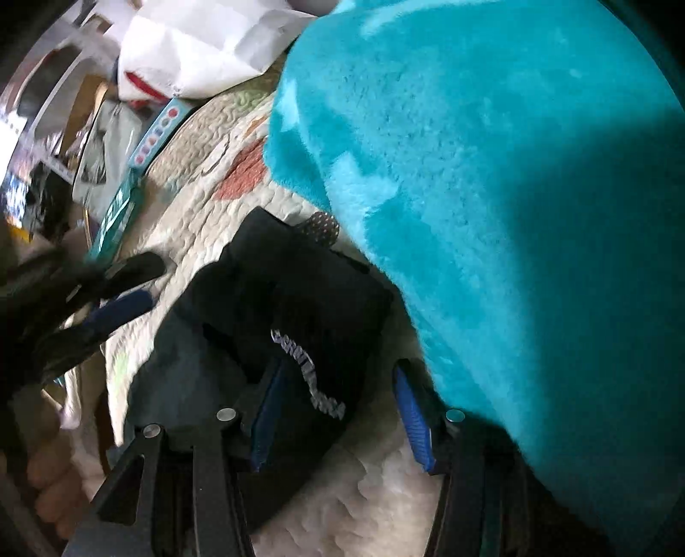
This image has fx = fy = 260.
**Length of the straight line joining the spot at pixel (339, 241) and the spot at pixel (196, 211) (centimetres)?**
Approx. 23.7 centimetres.

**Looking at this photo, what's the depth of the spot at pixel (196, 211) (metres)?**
Approx. 0.308 metres.

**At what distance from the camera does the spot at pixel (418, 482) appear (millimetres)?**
Approx. 105 millimetres.

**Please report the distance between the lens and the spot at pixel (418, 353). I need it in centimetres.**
Approx. 13.6 centimetres.

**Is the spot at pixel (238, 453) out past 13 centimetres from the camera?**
Nope.

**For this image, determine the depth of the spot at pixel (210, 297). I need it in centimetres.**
Approx. 17.1 centimetres.

